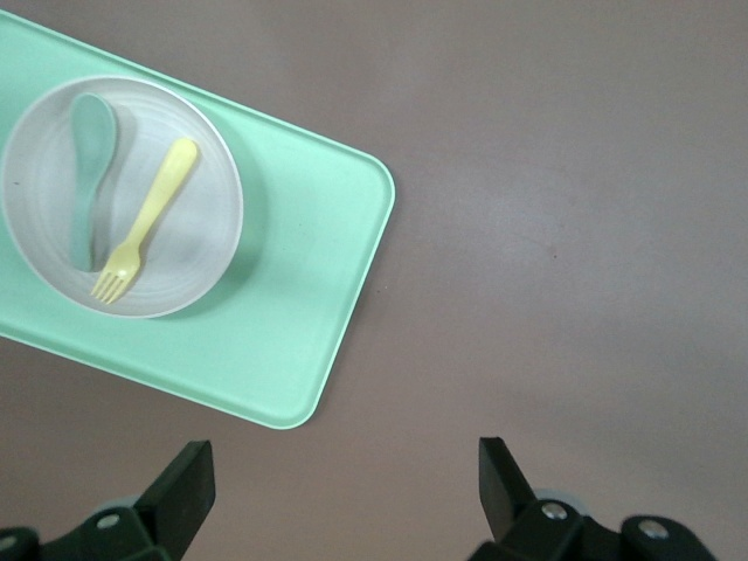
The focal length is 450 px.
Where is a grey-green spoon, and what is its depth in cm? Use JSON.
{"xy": [91, 116], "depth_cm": 35.9}
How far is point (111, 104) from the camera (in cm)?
37.2
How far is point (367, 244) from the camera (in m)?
0.403
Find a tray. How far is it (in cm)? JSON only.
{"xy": [250, 351], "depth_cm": 41.9}
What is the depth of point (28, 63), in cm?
37.2
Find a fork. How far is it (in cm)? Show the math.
Position in the image: (123, 265)
Opposite edges: (103, 302), (191, 141)
Size in pixels = √((191 - 103)² + (302 - 141)²) = 183 px
Real size ≈ 16.1 cm
Distance from the camera = focal length × real size / size in pixels = 450 × 16.1 / 183 = 39.6 cm
